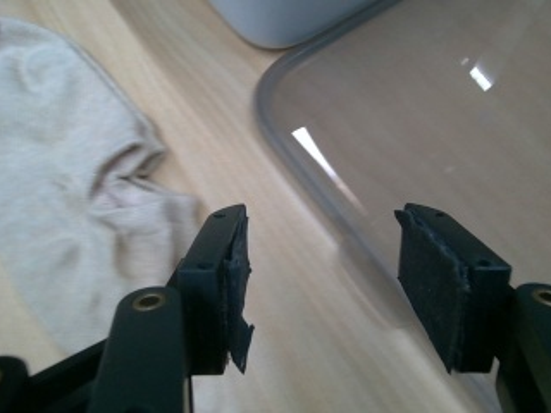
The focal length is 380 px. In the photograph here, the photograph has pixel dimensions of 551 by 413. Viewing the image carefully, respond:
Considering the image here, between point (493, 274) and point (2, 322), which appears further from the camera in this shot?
point (2, 322)

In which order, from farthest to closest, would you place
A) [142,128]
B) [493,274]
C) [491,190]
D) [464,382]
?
1. [142,128]
2. [491,190]
3. [464,382]
4. [493,274]

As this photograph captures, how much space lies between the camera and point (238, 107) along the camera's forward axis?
0.195 metres

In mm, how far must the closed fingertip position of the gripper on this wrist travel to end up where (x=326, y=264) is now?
57

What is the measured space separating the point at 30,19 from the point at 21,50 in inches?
0.91

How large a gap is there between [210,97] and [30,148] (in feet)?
0.310

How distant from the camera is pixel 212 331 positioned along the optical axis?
73 millimetres

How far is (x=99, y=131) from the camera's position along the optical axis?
0.638ft

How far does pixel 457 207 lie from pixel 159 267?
13.9 centimetres

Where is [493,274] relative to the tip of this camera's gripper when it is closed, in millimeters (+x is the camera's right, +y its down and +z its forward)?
(25, 6, -47)

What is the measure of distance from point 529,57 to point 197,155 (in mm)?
184

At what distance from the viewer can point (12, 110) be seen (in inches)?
7.94

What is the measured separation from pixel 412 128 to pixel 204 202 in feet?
0.357

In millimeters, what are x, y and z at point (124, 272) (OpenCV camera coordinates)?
(-67, 29, 169)

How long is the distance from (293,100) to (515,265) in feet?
0.427

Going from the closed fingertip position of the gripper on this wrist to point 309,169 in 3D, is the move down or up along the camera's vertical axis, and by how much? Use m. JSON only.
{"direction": "up", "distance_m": 0.024}

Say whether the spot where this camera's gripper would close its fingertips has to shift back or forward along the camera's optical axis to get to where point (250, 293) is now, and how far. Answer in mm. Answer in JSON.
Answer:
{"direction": "forward", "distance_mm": 51}

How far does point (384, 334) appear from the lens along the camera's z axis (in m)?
0.154

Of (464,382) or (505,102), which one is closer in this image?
(464,382)

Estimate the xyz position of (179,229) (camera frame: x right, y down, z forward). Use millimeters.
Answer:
(-44, 11, 175)

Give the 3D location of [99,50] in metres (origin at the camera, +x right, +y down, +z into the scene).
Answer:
(-0.098, -0.087, 0.212)

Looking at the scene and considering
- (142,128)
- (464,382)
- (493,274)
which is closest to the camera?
(493,274)

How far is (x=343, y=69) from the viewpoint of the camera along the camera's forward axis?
0.649 feet

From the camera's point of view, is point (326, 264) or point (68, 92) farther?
point (68, 92)

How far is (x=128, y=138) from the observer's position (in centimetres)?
19.2

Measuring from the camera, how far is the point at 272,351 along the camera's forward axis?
0.154 metres

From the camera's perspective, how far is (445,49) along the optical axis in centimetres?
19.9
